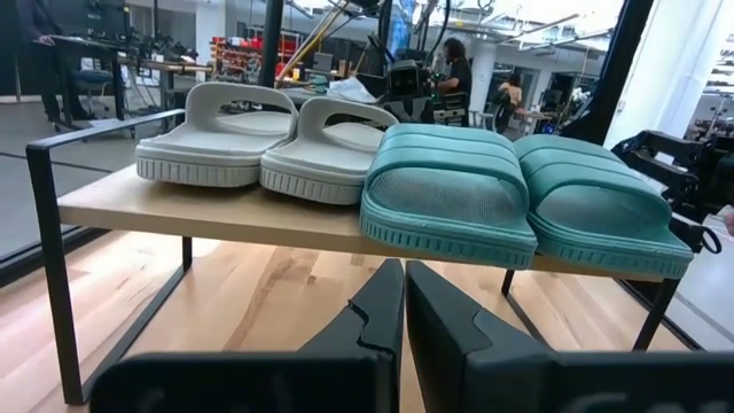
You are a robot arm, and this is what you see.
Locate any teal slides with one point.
(516, 200)
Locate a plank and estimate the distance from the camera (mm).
(231, 218), 271 mm
